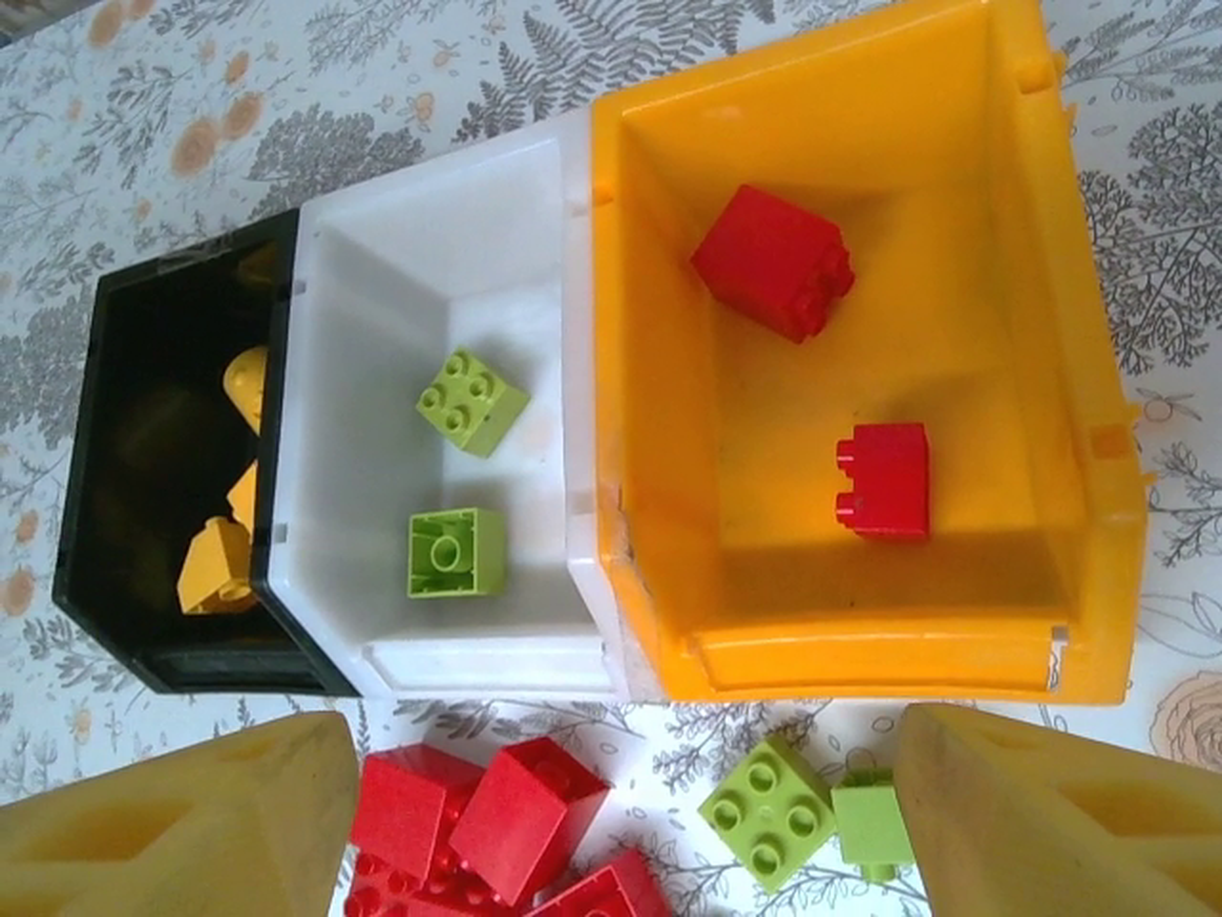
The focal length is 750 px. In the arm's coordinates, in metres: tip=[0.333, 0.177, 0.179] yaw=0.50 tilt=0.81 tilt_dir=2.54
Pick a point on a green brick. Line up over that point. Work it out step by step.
Green brick: pixel (770, 810)
Spot straight below the gripper: (822, 695)
Error right in the picture ≈ -0.022 m
Error up in the picture ≈ -0.034 m
Picture right, in the arm's axes = (cos(yaw), sin(yaw)) = (cos(0.50), sin(0.50)) = (0.878, 0.479)
Picture up, in the arm's axes = (-sin(yaw), cos(yaw)) = (-0.479, 0.878)
Move = error right * picture right + error up * picture up = -0.022 * (0.878, 0.479) + (-0.034) * (-0.479, 0.878) = (-0.003, -0.040) m
Target = tip + move = (0.333, 0.177) + (-0.003, -0.040) = (0.330, 0.137) m
Distance to move = sqrt((-0.003)^2 + (-0.040)^2) = 0.040 m
Lined up before the move (within 0.02 m)? 0.040 >= 0.02, so no
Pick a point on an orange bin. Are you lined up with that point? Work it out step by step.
Orange bin: pixel (909, 123)
Spot straight below the gripper: (822, 695)
Error right in the picture ≈ 0.042 m
Error up in the picture ≈ 0.166 m
Picture right, in the arm's axes = (cos(yaw), sin(yaw)) = (cos(0.50), sin(0.50)) = (0.878, 0.479)
Picture up, in the arm's axes = (-sin(yaw), cos(yaw)) = (-0.479, 0.878)
Move = error right * picture right + error up * picture up = 0.042 * (0.878, 0.479) + 0.166 * (-0.479, 0.878) = (-0.043, 0.166) m
Target = tip + move = (0.333, 0.177) + (-0.043, 0.166) = (0.290, 0.343) m
Distance to move = sqrt((-0.043)^2 + 0.166^2) = 0.171 m
Lined up (within 0.02 m)? 0.171 >= 0.02, so no
